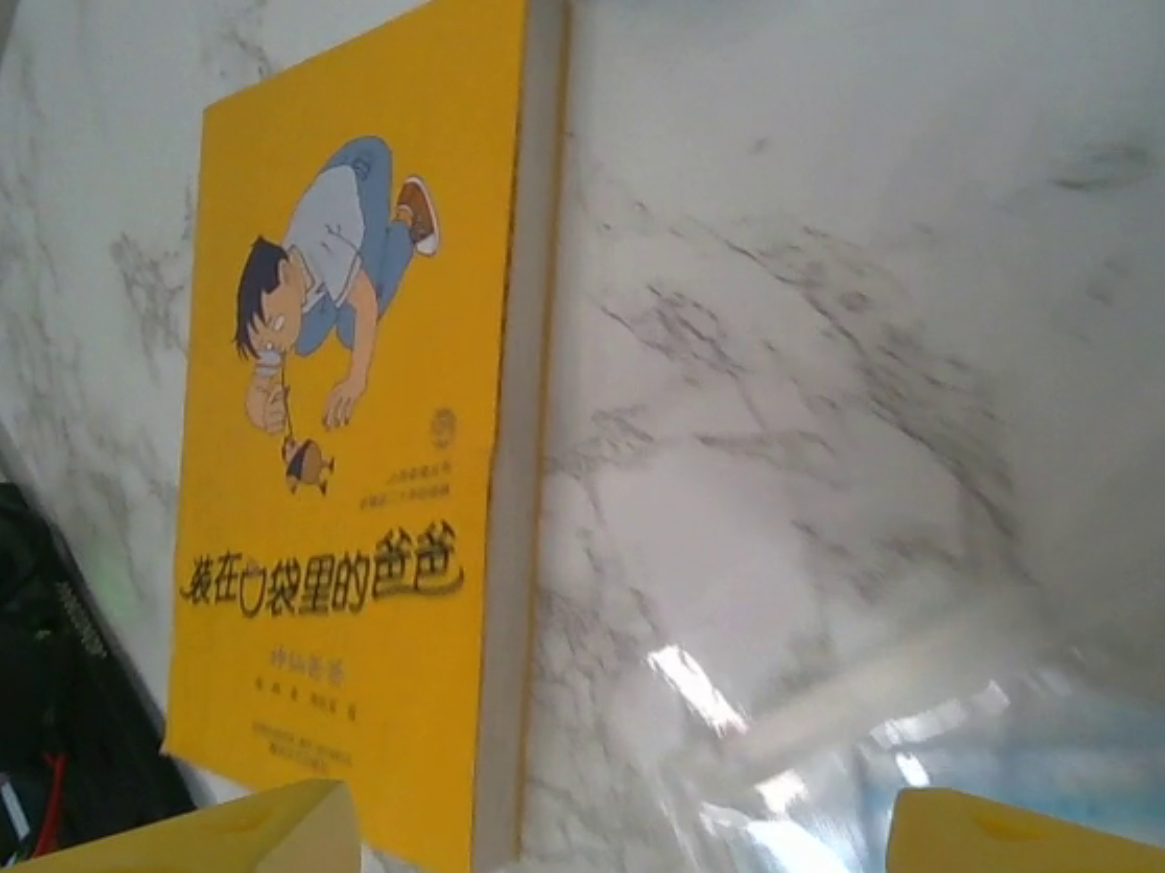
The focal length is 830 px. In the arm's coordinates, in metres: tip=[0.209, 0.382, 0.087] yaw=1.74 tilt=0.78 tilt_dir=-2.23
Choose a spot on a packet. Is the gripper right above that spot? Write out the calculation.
Packet: at (994, 773)
Where the gripper would land: (843, 727)
Offset right in the image ~ 0.026 m
Offset up in the image ~ -0.006 m
Image right, in the arm's axes = (cos(yaw), sin(yaw)) = (cos(1.74), sin(1.74)) = (-0.168, 0.986)
Image up, in the arm's axes = (-sin(yaw), cos(yaw)) = (-0.986, -0.168)
Move = offset right * image right + offset up * image up = 0.026 * (-0.168, 0.986) + (-0.006) * (-0.986, -0.168) = (0.002, 0.027) m
New position = tip + move = (0.209, 0.382) + (0.002, 0.027) = (0.211, 0.409) m
Length of the move = sqrt(0.002**2 + 0.027**2) = 0.027 m
Lined up (within 0.02 m)? 0.027 >= 0.02, so no
